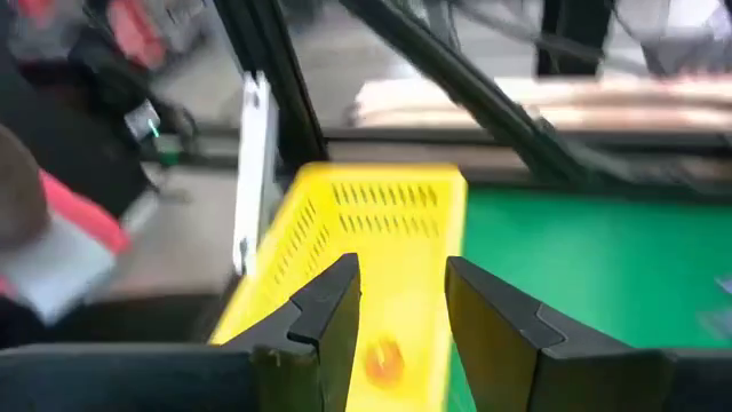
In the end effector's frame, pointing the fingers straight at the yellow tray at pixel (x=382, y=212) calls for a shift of 0.003 m to the left and 0.040 m down.
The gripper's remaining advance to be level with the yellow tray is 0.149 m.
